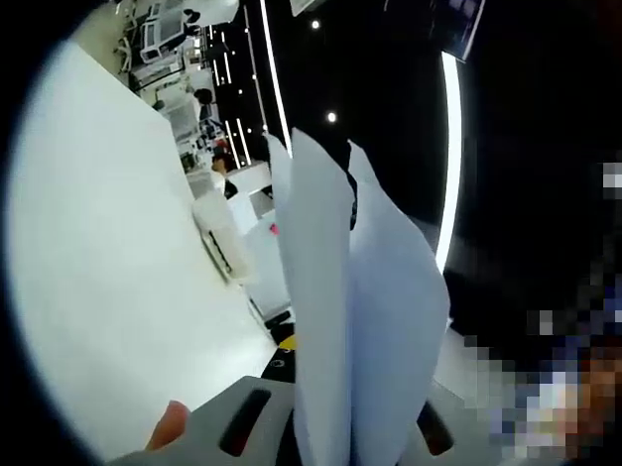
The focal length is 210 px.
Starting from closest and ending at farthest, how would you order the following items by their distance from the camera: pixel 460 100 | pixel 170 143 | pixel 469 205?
pixel 170 143 → pixel 460 100 → pixel 469 205

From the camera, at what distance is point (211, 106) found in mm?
2404

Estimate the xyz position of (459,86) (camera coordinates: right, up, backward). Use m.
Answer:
(1.105, 1.136, -0.993)

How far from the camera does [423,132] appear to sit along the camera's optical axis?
6.328ft

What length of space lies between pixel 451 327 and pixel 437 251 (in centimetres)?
133.9

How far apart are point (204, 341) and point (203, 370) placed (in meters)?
0.069

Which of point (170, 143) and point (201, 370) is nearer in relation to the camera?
point (201, 370)

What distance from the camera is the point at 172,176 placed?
1.760 ft

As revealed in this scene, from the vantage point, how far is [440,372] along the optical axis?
176.8 cm

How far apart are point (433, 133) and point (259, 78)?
14.575ft

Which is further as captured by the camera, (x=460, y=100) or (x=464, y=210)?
(x=464, y=210)

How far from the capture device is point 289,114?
3.874 metres

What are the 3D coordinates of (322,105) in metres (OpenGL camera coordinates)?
(0.155, 2.099, -2.994)

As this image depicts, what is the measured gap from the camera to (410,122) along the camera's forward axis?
1.998 m

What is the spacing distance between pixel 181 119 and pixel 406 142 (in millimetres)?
2628

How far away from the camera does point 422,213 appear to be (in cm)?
247.0

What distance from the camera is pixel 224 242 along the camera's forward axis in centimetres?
82.9
